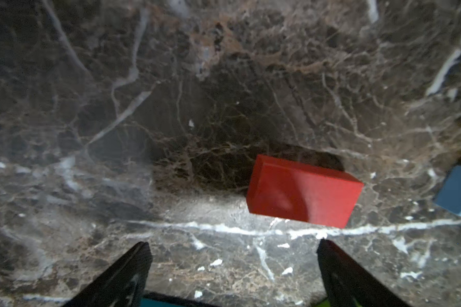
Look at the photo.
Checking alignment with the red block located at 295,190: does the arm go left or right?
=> Right, judging by the image.
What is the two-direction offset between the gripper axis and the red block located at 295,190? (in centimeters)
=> You'd move 3.4 cm right and 2.8 cm up.
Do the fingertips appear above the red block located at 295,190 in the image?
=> No.
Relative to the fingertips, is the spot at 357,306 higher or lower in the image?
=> In the image, the spot at 357,306 appears lower than the fingertips.
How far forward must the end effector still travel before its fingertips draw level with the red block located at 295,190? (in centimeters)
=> Around 1.2 cm forward.
